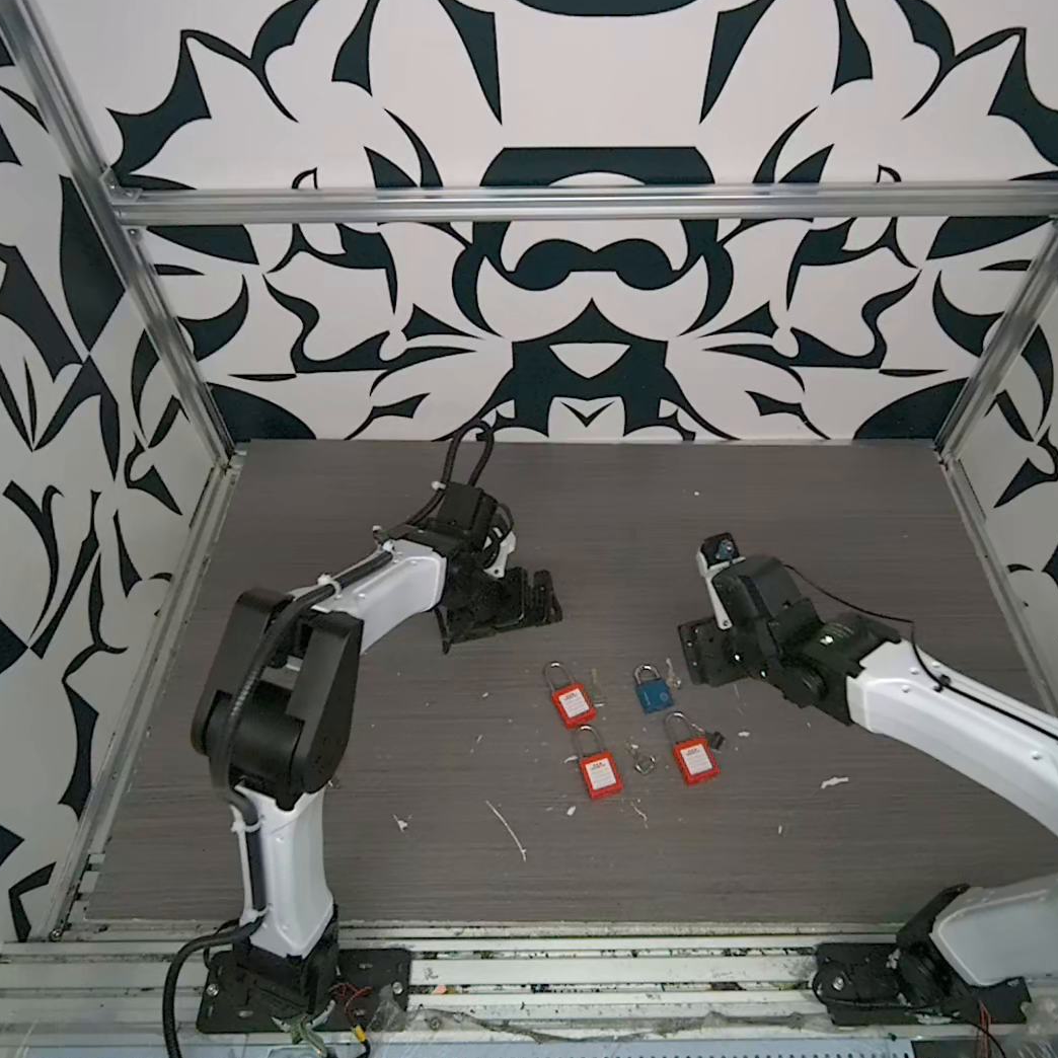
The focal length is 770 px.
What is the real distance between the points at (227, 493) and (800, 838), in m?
0.97
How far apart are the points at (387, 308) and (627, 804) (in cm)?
74.3
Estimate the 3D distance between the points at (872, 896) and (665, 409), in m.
0.74
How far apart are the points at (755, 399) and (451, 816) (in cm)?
78.1
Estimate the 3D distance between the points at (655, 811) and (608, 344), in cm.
66.3
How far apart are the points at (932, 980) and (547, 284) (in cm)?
90.5
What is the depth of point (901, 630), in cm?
61.2
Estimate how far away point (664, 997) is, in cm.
75.4
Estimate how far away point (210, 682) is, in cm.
53.7
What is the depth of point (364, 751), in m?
0.92
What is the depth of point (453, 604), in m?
0.83
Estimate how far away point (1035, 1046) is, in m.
0.72
